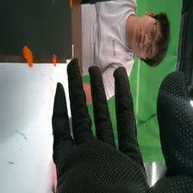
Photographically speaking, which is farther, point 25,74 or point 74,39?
point 74,39

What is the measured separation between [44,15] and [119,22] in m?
0.523

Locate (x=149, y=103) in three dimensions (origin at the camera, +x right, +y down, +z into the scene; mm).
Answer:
(827, 64, 1539)

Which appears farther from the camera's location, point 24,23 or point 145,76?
point 145,76

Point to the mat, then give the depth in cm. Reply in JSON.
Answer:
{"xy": [34, 28], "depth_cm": 19.0}

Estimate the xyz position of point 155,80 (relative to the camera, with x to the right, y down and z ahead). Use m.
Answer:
(0.909, -0.135, 1.515)

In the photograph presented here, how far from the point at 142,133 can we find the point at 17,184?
170.8 cm

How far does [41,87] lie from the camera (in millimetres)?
211

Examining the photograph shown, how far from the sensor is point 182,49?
121.88 inches

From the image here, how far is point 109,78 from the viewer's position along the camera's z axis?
68.1 centimetres

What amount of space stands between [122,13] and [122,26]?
0.046 meters

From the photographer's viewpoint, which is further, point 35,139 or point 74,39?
point 74,39

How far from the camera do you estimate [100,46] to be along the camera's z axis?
0.665m

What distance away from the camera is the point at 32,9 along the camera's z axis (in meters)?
0.183

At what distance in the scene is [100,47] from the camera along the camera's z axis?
66.5cm

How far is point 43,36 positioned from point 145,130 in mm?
1693

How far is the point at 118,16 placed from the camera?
63.2 centimetres

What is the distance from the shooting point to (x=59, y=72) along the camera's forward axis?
0.923 ft
